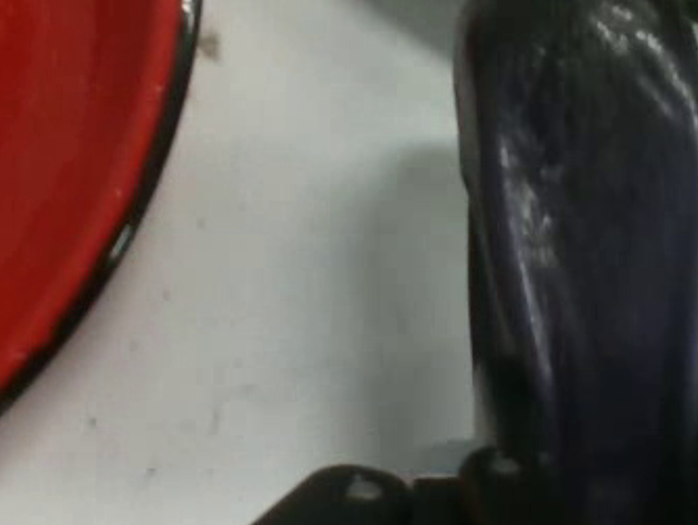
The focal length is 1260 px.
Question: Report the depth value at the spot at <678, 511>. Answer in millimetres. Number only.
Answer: 162

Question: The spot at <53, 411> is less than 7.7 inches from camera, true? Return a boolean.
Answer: False

